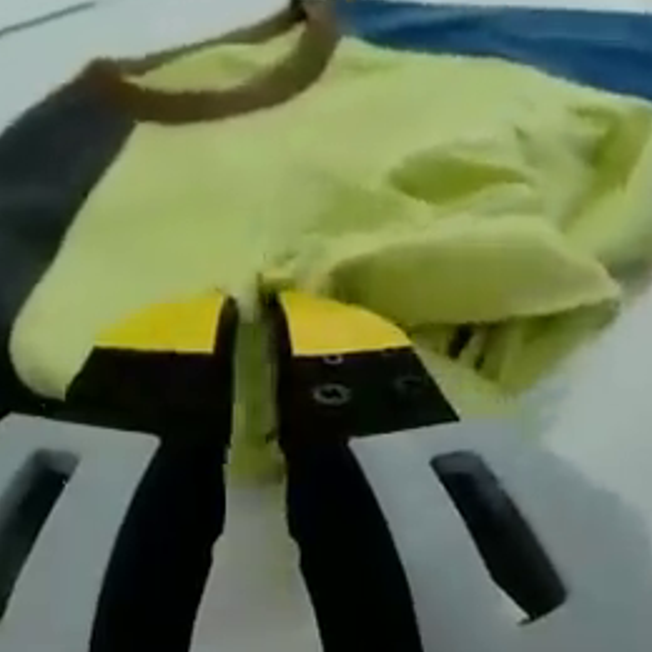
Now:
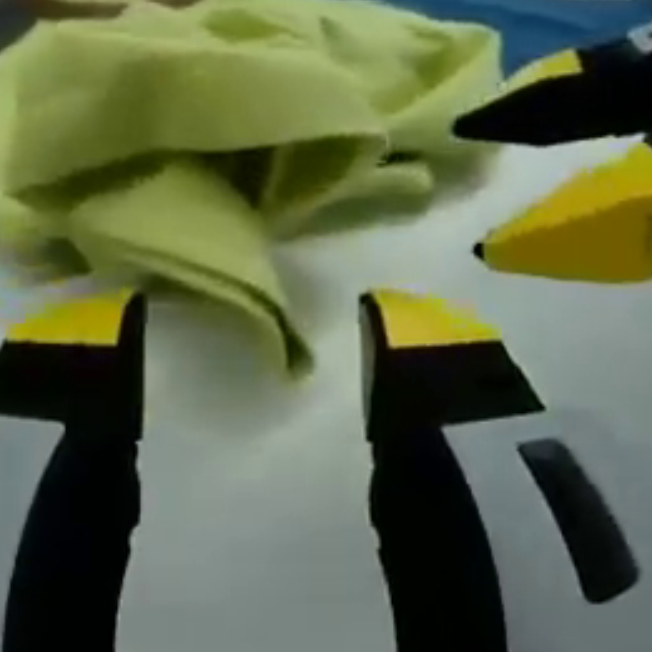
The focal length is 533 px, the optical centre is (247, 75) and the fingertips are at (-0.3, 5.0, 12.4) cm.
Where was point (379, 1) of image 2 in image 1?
[519, 62]
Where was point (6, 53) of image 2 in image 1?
[109, 180]
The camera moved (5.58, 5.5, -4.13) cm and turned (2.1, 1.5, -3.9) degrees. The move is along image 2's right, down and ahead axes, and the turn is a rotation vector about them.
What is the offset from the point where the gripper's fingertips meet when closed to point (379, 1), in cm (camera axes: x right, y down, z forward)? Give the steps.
In image 1: (519, 62)
Lens distortion: too large to triangulate
Depth by eye ≈ 30.7 cm
Right of the camera ≈ 7.8 cm
Down from the camera ≈ -4.4 cm
Offset = (right, down, depth) - fingertips = (7.8, -4.4, 30.7) - (-0.3, 5.0, 12.4) = (8.1, -9.4, 18.3) cm
Would the fingertips close on that exact spot? no
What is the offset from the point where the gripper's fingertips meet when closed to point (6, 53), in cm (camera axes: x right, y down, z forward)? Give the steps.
In image 1: (109, 180)
Lens distortion: noticeable, but triangulation still works here
Without the rotation = (109, 180) rotated by (-2.1, -1.5, 3.9) degrees = (85, 191)
Parallax in y = 191 - 53 = 138 px
Pixels from centre = 191 - 75 = 116 px
Depth = (focal length * move down - pixels from centre * move ahead) / parallax = (533 * 5.5 - 116 * (-4.13)) / 138 = (2931.5 - (-479.08)) / 138 = 3410.58 / 138 = 24.7 cm
Right of the camera ≈ -12.1 cm
Down from the camera ≈ -1.1 cm
Offset = (right, down, depth) - fingertips = (-12.1, -1.1, 24.7) - (-0.3, 5.0, 12.4) = (-11.8, -6.1, 12.3) cm
Would the fingertips close on that exact spot? no
